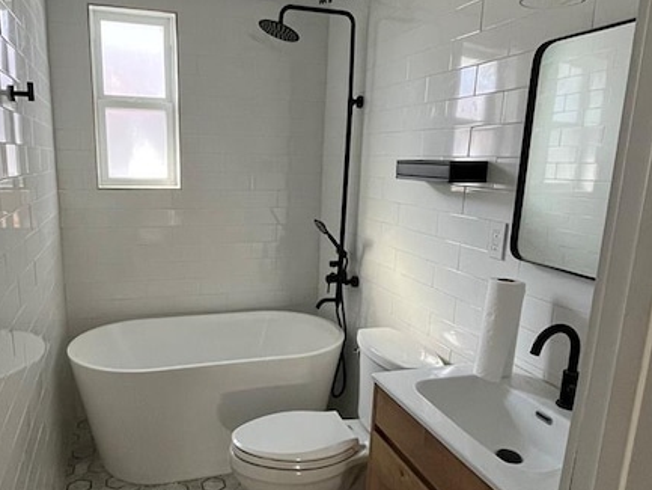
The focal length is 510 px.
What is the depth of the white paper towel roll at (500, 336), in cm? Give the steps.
Opposite edges: (508, 278), (491, 381)
Physical span ≈ 30.3 cm
Apparent span = √((508 - 491)² + (381 - 278)²) = 104 px
Distance = focal length × physical span / apparent span = 510 × 30.3 / 104 = 148.6 cm
